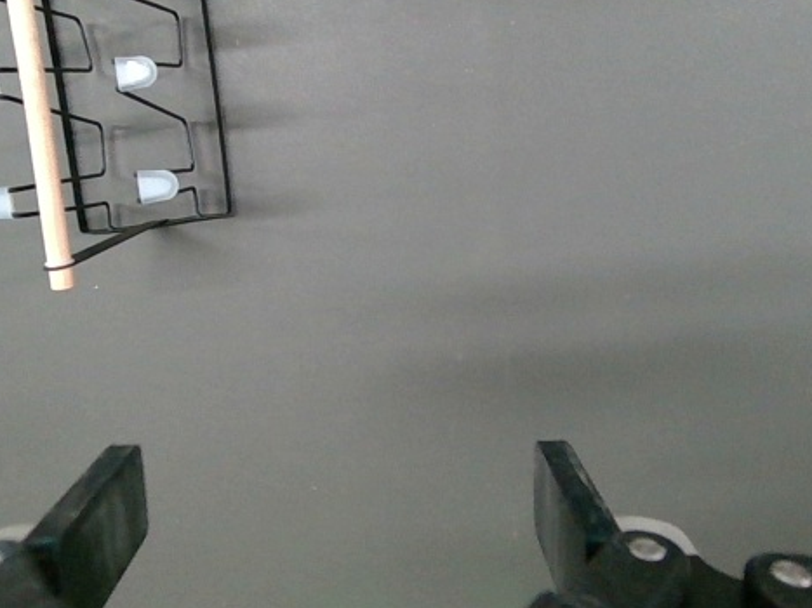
How far is the holder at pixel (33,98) laterally from where the fingertips are? Use centimeters. No need to be exact. Format: JSON Use signs: + is right.
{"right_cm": -20}

Compute the distance along the gripper's forward axis from the finger tips to the holder. Use centimeters. No need to be exact. Format: JSON
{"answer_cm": 25}

